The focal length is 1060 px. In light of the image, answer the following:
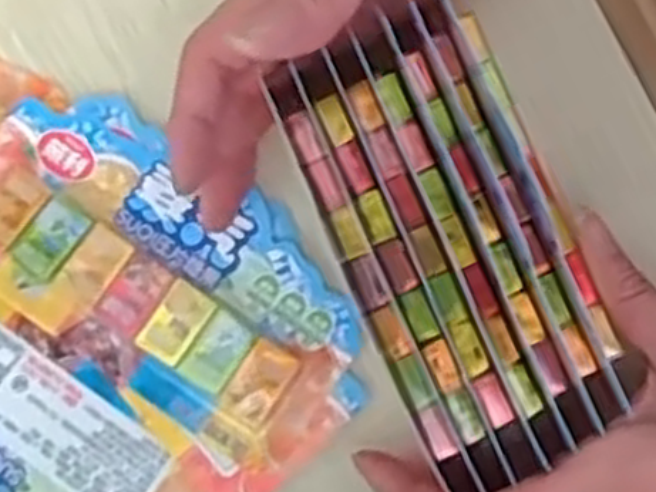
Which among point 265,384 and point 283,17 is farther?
point 265,384

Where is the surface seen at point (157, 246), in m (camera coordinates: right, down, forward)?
(-0.058, 0.000, 0.375)

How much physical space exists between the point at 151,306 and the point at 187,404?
3.5 cm

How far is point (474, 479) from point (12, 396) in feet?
0.524

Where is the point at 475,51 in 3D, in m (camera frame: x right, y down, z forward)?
(0.048, -0.063, 0.341)

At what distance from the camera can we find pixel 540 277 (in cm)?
33.5

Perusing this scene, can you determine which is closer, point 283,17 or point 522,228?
point 283,17

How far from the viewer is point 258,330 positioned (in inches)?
14.61

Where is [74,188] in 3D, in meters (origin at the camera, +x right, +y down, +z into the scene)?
(-0.087, -0.021, 0.376)

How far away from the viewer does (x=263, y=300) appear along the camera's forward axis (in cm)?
37.2

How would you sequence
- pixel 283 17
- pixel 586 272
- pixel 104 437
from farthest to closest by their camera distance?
pixel 104 437
pixel 586 272
pixel 283 17

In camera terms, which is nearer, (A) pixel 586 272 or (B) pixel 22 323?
(A) pixel 586 272

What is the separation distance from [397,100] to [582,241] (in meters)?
0.075

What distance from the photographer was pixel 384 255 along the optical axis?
1.119ft

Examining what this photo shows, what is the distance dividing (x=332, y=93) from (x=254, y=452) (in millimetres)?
122

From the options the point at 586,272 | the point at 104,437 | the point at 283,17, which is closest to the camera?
the point at 283,17

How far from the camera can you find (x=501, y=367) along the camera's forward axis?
334 millimetres

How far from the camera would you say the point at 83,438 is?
37.4 cm

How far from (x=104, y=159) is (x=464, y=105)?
12.9cm

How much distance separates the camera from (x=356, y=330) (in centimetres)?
37.1

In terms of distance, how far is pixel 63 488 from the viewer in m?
0.373

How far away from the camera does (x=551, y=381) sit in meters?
0.331

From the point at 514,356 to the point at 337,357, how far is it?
6.6 centimetres
